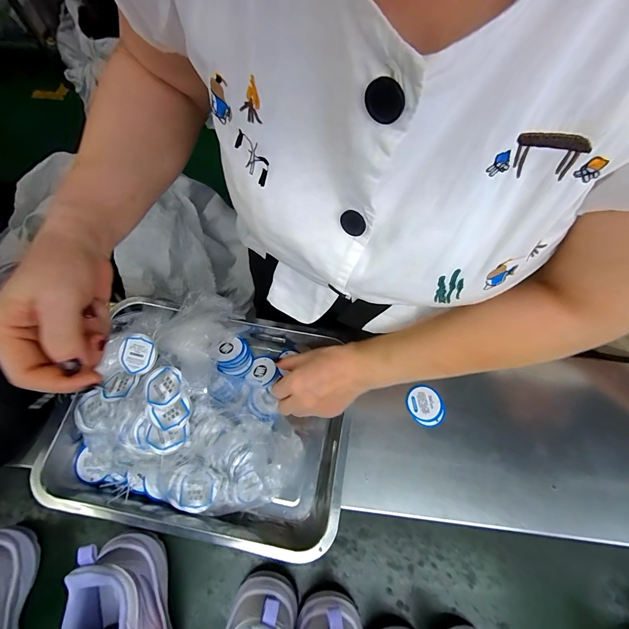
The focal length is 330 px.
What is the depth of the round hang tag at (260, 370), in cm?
45.2
